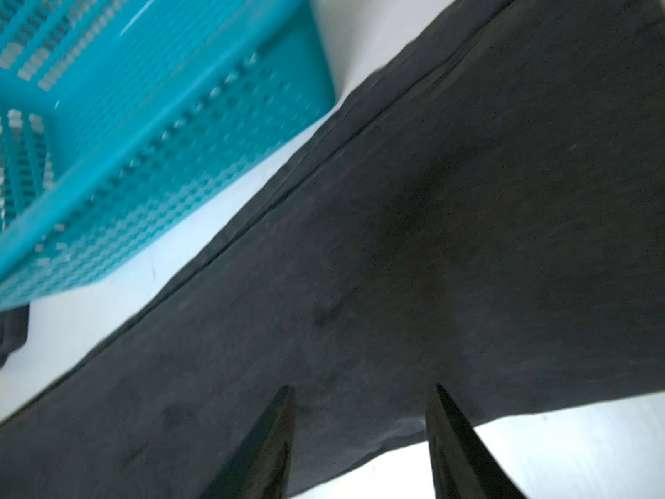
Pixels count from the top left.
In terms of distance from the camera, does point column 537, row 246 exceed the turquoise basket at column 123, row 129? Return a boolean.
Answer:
True
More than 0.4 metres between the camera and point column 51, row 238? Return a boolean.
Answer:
False
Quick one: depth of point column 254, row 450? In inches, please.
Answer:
Roughly 2.7 inches.
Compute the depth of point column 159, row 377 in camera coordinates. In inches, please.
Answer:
About 9.4 inches.
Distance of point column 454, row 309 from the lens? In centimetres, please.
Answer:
That's 15.2 centimetres.
